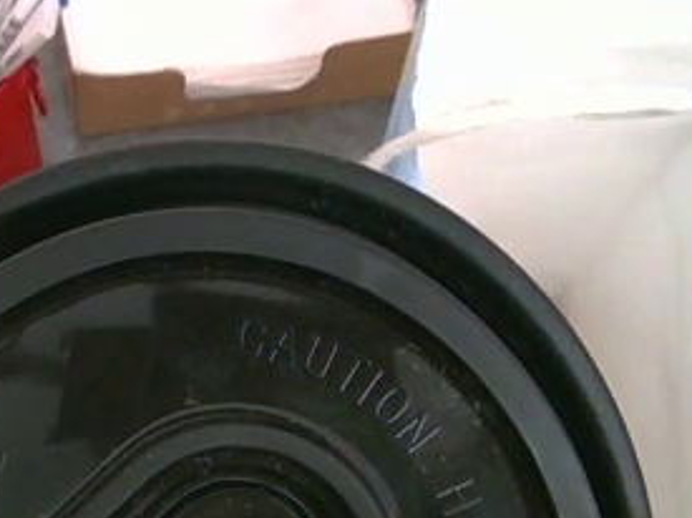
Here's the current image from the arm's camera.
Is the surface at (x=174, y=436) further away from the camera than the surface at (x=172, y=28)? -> No
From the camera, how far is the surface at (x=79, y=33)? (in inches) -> Estimated at 22 inches.
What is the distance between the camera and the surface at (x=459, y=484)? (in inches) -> About 4 inches from the camera.
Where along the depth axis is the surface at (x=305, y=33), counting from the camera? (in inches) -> Roughly 23 inches.
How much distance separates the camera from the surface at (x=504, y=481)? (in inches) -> 4 inches from the camera.
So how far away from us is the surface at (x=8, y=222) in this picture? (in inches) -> 4 inches, roughly.
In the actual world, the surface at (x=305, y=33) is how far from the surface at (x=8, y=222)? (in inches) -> 20 inches or so.
